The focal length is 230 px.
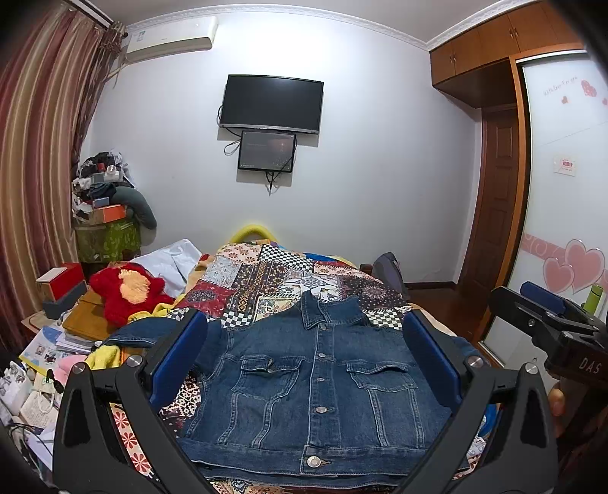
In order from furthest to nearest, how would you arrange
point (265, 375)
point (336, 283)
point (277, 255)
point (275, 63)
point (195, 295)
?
1. point (275, 63)
2. point (277, 255)
3. point (336, 283)
4. point (195, 295)
5. point (265, 375)

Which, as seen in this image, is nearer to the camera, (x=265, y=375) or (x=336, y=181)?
(x=265, y=375)

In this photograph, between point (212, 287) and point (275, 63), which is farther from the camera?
point (275, 63)

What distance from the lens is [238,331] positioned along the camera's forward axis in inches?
22.75

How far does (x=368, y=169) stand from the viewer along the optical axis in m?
1.799

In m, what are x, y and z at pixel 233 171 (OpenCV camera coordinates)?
(-0.541, -0.561, 1.665)

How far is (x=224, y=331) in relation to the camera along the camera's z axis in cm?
56.6

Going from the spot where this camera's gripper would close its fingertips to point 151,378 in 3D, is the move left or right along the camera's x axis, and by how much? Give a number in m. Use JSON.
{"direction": "left", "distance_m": 0.056}

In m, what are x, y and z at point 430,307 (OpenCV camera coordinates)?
(1.135, 0.569, 1.845)

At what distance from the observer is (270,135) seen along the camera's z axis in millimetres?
1555

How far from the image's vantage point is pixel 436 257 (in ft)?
7.023

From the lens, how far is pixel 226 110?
145.5 centimetres

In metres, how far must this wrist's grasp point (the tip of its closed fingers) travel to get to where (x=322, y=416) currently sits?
0.254

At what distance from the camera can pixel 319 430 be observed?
24.1 centimetres

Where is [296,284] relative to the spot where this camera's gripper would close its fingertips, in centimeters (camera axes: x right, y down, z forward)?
(-2.8, 9.9, 65.4)

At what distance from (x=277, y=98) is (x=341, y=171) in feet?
2.495

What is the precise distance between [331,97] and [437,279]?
2079 millimetres

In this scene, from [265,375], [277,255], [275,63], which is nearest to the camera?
[265,375]

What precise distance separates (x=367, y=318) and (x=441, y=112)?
86.21 inches

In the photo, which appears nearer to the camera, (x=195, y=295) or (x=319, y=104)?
(x=195, y=295)

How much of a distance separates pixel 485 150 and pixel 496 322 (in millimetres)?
1730

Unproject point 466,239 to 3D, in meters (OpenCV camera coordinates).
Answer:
(1.741, -0.052, 2.086)

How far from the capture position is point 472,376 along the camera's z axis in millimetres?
56

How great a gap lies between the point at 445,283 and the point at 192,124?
2.916 m

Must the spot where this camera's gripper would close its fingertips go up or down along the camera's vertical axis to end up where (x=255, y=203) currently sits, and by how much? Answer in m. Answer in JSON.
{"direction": "up", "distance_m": 0.354}

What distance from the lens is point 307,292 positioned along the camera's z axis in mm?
643

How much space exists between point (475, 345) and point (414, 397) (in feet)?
4.555
